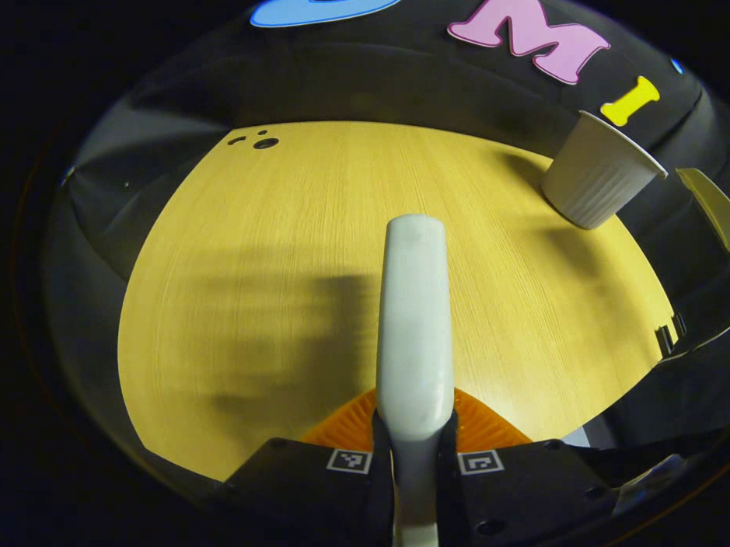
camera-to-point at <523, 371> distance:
21.2 centimeters
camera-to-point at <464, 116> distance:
48.6 centimeters
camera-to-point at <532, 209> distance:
38.0 centimeters
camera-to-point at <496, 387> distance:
20.4 centimeters
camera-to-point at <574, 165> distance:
29.7 centimeters
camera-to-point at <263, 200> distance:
34.2 centimeters
